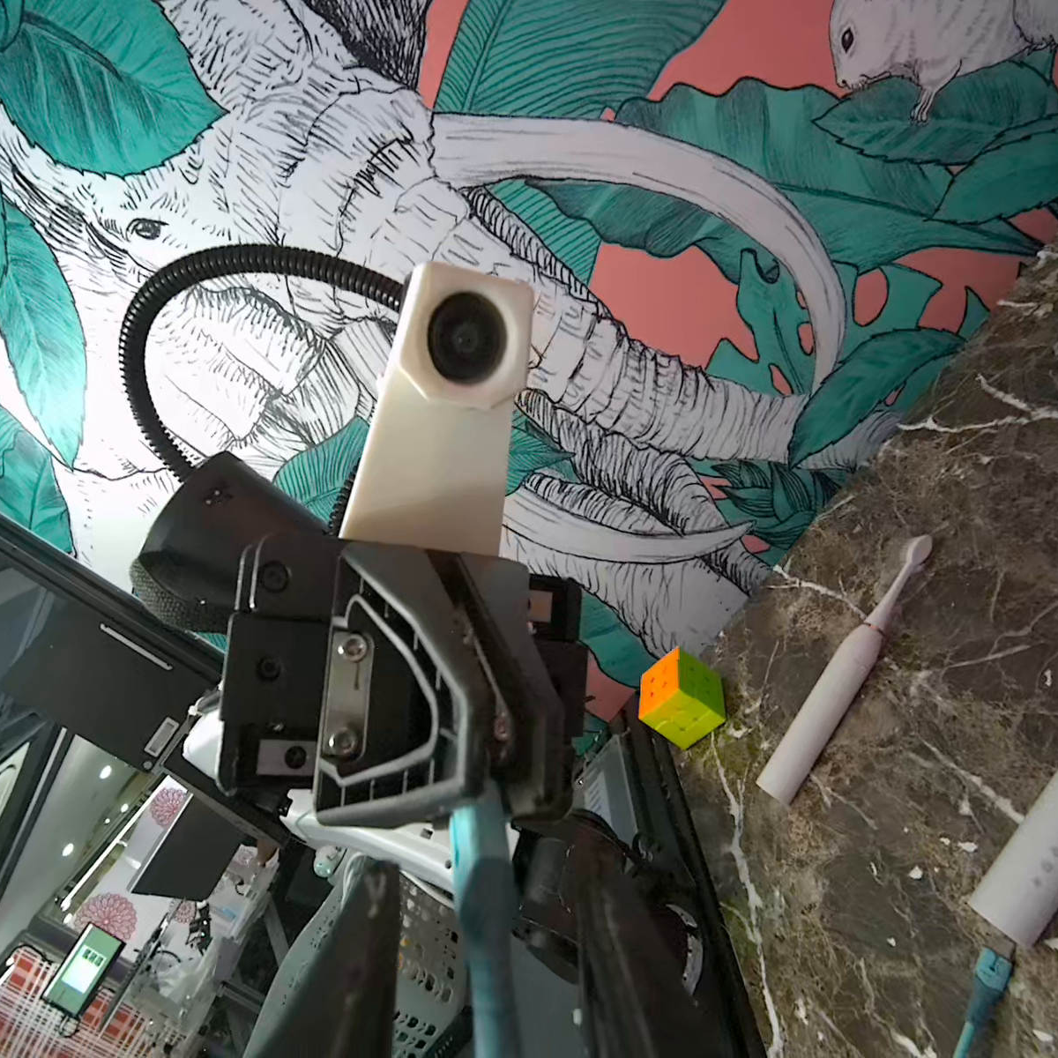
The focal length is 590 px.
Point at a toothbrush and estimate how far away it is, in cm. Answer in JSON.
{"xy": [840, 681], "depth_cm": 42.3}
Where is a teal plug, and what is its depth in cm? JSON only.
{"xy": [994, 967], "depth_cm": 27.0}
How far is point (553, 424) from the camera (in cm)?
62.9
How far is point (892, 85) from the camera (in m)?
0.521
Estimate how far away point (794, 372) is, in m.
0.601
